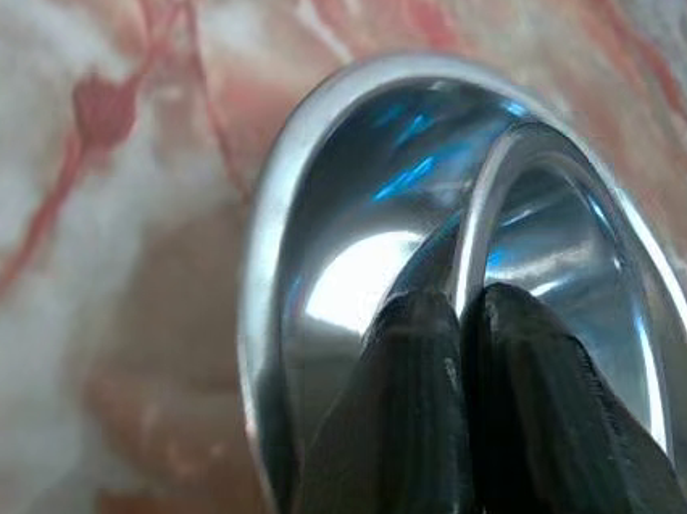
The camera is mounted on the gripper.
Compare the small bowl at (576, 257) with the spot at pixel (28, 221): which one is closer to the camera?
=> spot at pixel (28, 221)
